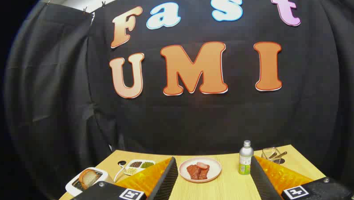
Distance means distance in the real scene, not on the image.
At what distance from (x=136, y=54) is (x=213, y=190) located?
937 mm

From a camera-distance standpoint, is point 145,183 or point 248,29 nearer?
point 145,183

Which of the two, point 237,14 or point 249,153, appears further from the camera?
point 237,14

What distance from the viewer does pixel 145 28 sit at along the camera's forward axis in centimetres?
84.6

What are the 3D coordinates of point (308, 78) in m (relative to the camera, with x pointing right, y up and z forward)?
(0.733, 0.147, 0.564)

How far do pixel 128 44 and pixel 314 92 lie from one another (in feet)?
4.094

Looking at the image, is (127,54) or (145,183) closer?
(145,183)

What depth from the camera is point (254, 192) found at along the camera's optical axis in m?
0.381

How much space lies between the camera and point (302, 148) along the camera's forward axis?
0.608 m

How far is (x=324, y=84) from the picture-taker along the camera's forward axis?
1.684ft

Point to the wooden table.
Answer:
[228,194]

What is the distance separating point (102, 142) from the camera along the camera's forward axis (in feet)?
3.540

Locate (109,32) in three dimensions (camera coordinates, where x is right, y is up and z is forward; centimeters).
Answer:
(-58.9, 60.0, 96.4)

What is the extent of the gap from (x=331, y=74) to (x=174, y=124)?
41.36 inches

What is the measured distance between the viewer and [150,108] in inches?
36.18

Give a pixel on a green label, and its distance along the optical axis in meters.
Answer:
[246, 157], 0.478 meters

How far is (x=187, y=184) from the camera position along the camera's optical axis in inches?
20.53

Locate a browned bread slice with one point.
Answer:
[88, 178]

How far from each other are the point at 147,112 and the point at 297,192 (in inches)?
36.46

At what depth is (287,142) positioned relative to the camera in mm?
648
